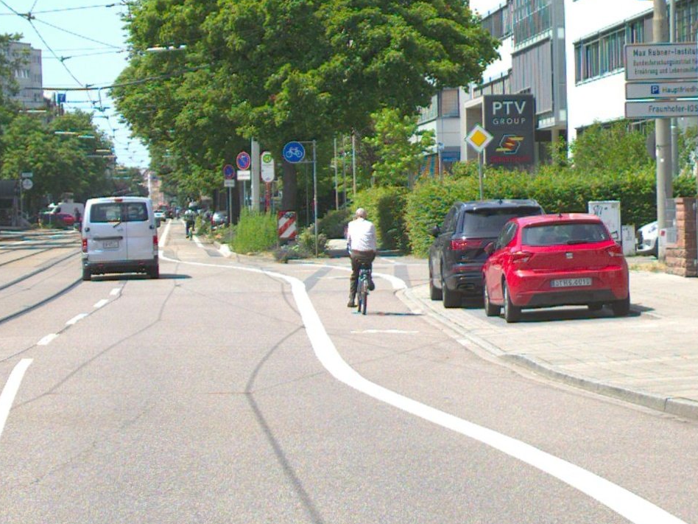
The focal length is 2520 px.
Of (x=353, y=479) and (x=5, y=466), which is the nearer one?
(x=353, y=479)

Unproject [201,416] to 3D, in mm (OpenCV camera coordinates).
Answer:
(-1066, 1106, 18231)

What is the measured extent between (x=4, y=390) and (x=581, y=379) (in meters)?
4.99

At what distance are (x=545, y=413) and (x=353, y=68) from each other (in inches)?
2085

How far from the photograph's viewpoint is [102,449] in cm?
1572

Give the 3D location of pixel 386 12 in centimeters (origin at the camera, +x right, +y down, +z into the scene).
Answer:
(104, -698, 7115)

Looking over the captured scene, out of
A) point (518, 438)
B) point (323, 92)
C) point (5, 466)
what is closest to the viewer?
point (5, 466)

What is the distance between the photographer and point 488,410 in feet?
61.3

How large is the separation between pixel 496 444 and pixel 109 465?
2.74 m

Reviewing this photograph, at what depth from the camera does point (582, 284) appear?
34.2 m

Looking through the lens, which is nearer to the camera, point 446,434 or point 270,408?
point 446,434

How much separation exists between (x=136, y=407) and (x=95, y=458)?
12.8 ft

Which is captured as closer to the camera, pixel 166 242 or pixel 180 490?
pixel 180 490

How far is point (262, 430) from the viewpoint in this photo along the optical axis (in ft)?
55.9

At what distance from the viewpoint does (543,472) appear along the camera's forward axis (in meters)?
14.3

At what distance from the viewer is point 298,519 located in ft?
39.6

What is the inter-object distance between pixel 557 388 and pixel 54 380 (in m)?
4.29

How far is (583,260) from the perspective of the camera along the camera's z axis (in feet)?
112

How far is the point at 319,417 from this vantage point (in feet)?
59.5

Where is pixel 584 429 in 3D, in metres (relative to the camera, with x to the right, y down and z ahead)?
(1.59, 1.12, 16.95)

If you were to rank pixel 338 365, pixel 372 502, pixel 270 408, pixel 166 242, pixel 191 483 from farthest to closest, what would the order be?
pixel 166 242, pixel 338 365, pixel 270 408, pixel 191 483, pixel 372 502

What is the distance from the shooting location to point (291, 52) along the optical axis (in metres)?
72.6

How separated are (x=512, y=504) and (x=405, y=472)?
167cm
